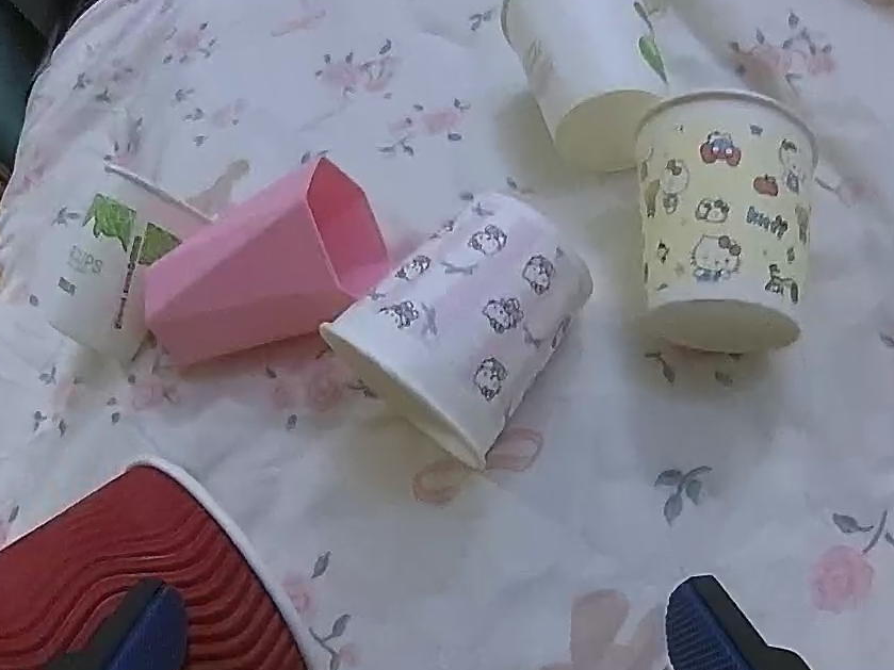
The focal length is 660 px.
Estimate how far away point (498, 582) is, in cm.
20.8
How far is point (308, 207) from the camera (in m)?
0.22
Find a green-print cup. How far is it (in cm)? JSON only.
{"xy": [129, 224], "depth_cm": 27.2}
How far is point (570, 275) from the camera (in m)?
0.20
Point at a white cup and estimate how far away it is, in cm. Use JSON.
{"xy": [460, 329], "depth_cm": 18.7}
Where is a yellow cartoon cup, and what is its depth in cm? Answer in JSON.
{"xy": [727, 161], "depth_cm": 17.5}
